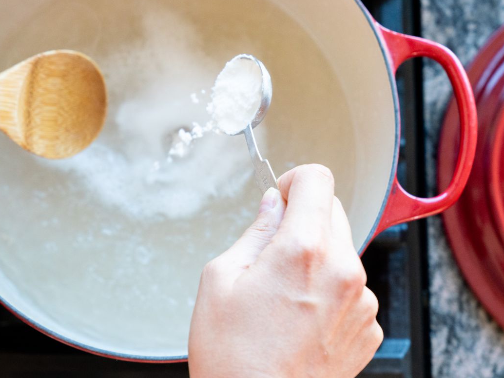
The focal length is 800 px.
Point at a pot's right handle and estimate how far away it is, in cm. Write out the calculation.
Pixel: (468, 130)
Edges: (430, 215), (436, 42)
Span in pixels = sqrt((436 - 430)^2 + (215 - 42)^2) = 173 px
Actual span ≈ 8.8 cm
Depth = focal length * actual span / span in pixels = 800 * 8.8 / 173 = 40.7 cm
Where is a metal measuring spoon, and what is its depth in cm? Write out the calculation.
Pixel: (257, 118)
Edges: (256, 58), (261, 193)
Span in pixels = sqrt((261 - 256)^2 + (193 - 58)^2) = 135 px
Actual span ≈ 6.7 cm
Depth = focal length * actual span / span in pixels = 800 * 6.7 / 135 = 39.7 cm
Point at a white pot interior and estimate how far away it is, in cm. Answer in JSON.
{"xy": [151, 61], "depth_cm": 49.7}
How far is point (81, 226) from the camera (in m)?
0.481
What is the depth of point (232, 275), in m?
0.351
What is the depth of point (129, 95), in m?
0.494
